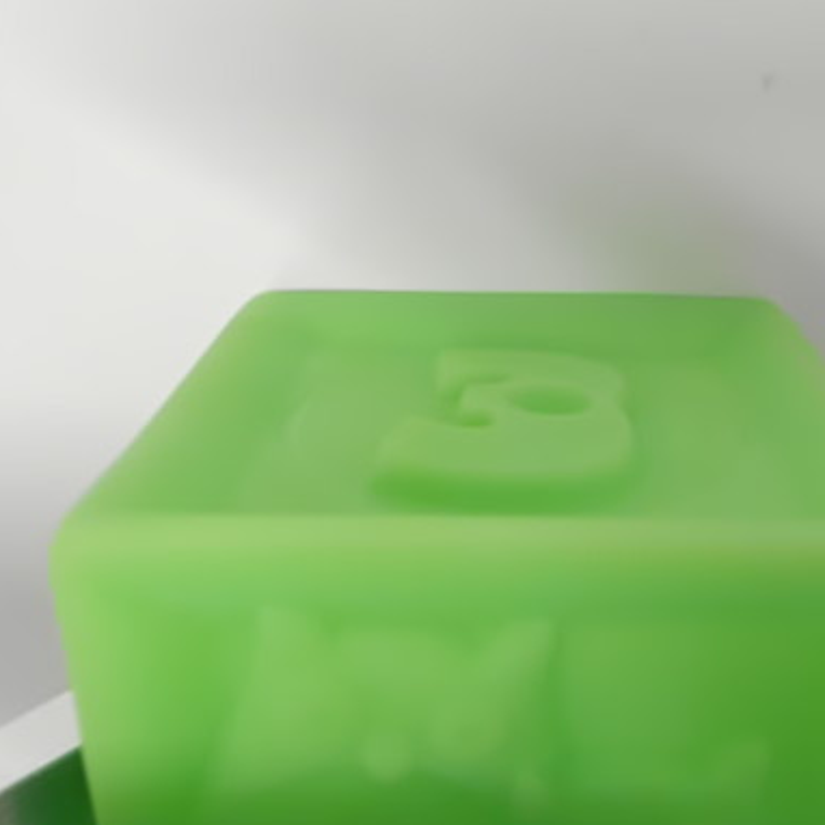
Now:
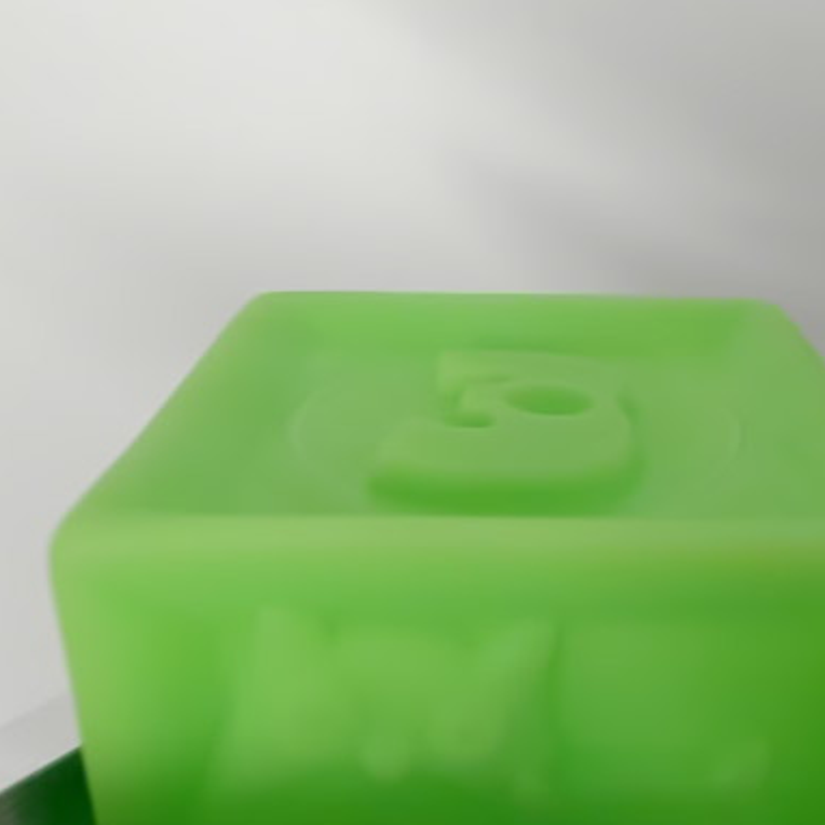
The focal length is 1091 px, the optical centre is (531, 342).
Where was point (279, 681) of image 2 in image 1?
moved
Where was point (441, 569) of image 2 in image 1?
moved
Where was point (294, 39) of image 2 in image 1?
out of view
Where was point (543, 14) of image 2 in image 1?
out of view
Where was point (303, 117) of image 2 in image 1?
out of view
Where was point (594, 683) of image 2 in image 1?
moved
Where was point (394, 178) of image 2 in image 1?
out of view
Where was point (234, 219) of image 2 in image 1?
out of view
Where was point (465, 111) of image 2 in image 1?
out of view
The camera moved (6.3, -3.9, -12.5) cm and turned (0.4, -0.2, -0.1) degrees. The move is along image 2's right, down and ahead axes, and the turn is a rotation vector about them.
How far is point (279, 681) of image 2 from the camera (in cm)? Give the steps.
Same point in image 1: it moved, so can't triangulate
Depth ≈ 7.1 cm
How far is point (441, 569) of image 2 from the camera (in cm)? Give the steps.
Same point in image 1: it moved, so can't triangulate
Depth ≈ 6.9 cm
